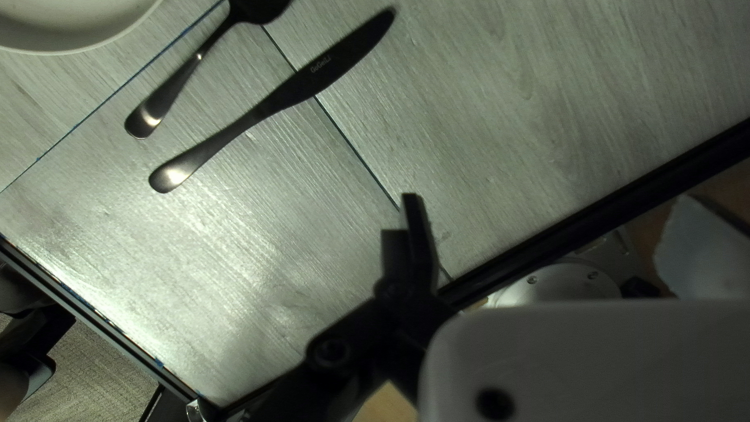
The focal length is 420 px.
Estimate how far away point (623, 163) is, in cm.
35.7
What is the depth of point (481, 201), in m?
0.37
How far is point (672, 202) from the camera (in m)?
0.37
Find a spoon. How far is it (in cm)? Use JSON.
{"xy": [141, 119], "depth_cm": 33.4}
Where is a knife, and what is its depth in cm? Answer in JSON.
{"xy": [313, 78], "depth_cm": 32.3}
